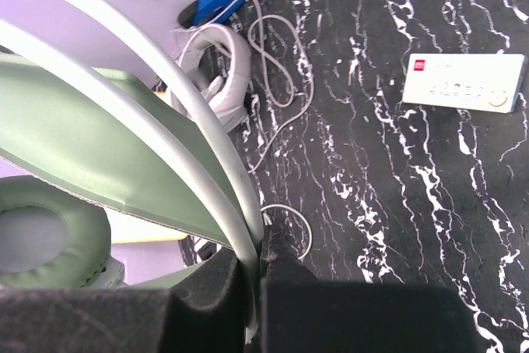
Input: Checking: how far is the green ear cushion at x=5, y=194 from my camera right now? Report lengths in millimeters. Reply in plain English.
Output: The estimated depth of the green ear cushion at x=5, y=194 from the camera is 182 millimeters.
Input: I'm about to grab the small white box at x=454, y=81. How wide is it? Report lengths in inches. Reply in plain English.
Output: To fit around the small white box at x=454, y=81, the fingers should spread 2.2 inches.
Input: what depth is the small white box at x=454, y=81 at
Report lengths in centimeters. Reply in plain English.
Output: The small white box at x=454, y=81 has a depth from the camera of 36.3 centimeters.
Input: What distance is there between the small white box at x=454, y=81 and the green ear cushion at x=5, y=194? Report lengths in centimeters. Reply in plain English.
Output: The segment joining the small white box at x=454, y=81 and the green ear cushion at x=5, y=194 has a length of 40.5 centimeters.
